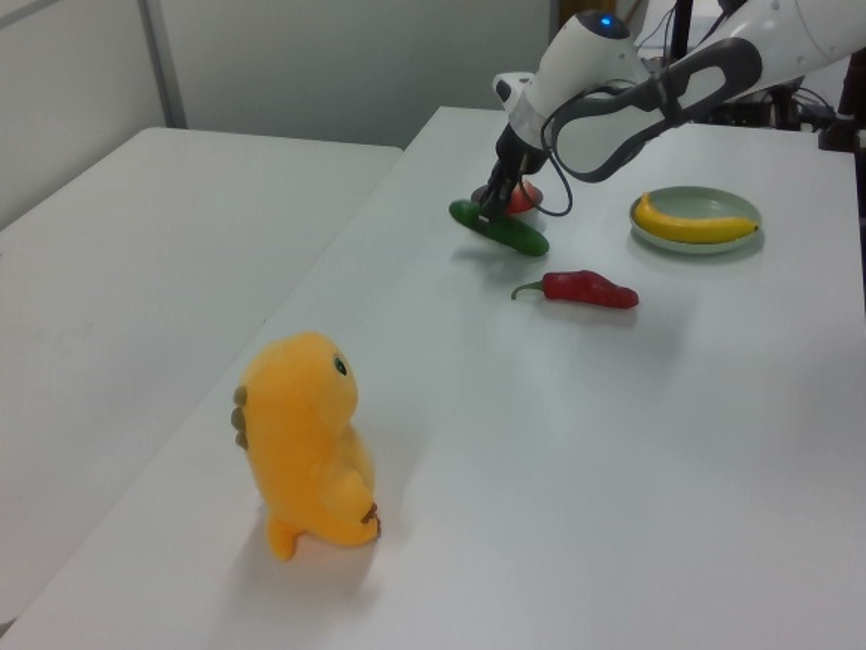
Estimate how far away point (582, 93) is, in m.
1.155
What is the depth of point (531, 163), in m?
1.262
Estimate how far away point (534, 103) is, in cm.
119.2
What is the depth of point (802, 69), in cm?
97.3
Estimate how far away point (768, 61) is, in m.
0.964
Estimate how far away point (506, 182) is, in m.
1.289
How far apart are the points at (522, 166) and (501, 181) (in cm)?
3.8
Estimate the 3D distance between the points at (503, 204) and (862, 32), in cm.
50.0
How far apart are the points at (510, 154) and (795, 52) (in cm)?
40.3
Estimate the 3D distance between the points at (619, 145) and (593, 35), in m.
0.149
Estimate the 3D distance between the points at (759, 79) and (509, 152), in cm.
36.8
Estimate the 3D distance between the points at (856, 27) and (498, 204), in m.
0.509
